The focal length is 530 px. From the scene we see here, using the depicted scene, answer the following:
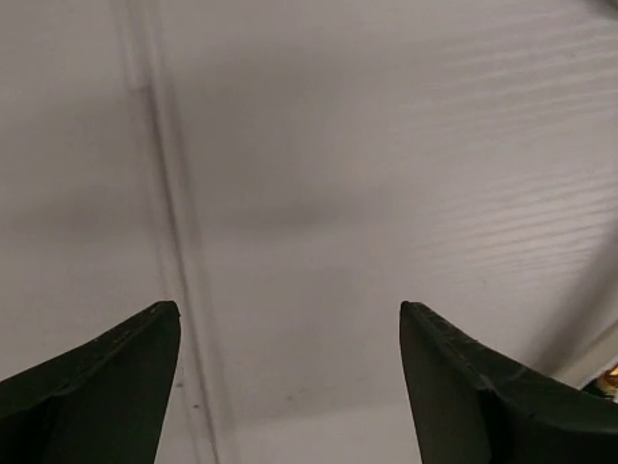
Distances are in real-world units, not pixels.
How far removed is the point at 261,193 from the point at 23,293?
0.106m

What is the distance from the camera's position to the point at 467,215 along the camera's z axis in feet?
0.599

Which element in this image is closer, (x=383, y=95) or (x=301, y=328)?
(x=383, y=95)

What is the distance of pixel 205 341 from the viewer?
0.209 metres

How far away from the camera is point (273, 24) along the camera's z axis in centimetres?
16.4

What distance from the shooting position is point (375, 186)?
0.181m

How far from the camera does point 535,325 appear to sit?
0.647 ft

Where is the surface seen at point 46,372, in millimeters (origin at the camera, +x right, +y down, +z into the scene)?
(-47, 25, 92)

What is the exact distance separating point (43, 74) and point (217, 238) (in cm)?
7.8

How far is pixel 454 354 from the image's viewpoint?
0.100 meters

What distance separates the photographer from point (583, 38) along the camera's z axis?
0.159 metres

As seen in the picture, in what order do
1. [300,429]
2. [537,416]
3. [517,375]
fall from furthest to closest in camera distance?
[300,429] → [517,375] → [537,416]

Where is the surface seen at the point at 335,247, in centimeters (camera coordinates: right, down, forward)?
(0.9, 0.6, 19.0)

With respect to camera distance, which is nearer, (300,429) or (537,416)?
(537,416)

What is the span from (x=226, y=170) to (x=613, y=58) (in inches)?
4.96

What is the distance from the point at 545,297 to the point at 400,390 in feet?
0.221

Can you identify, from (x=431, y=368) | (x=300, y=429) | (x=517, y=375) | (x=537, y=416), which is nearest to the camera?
(x=537, y=416)

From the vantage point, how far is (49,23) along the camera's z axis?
0.550ft

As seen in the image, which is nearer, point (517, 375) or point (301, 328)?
point (517, 375)

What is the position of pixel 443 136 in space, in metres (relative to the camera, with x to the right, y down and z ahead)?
(0.044, -0.031, 0.173)

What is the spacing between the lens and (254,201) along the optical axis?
0.185 metres

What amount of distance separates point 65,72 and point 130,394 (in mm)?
116

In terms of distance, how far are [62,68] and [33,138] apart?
1.09 inches
